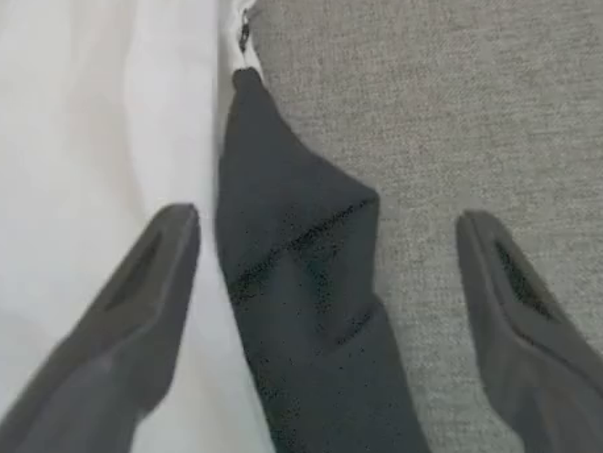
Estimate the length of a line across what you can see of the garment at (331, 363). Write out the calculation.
Actual span ≈ 3.2 cm
Opposite edges: (256, 385), (395, 346)
Apparent span = √((395 − 256)² + (385 − 346)²) = 144 px
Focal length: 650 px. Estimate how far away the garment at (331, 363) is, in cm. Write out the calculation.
Distance = focal length × actual span ÷ apparent span = 650 × 3.2 ÷ 144 = 14.4 cm
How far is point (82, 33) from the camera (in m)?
0.185
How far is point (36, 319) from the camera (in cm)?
16.0
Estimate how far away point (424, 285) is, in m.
0.152
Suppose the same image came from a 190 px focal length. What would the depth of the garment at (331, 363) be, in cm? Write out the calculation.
Distance = focal length × actual span ÷ apparent span = 190 × 3.2 ÷ 144 = 4.2 cm
